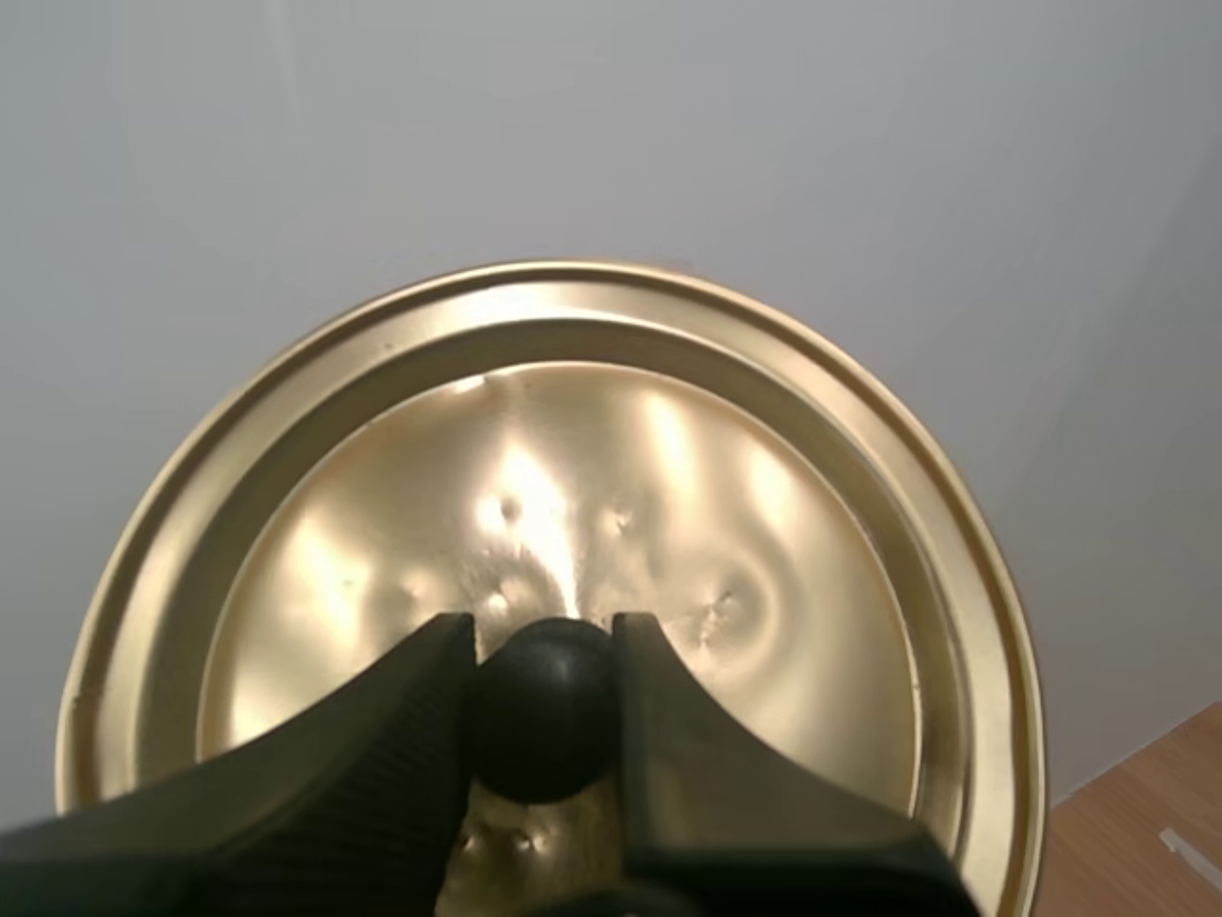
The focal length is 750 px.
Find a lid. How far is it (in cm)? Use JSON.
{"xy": [516, 444], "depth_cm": 14.5}
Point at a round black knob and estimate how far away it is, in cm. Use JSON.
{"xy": [541, 702], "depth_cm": 11.4}
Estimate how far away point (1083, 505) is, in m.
0.506
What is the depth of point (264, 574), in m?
0.142
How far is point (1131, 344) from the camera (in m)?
0.469
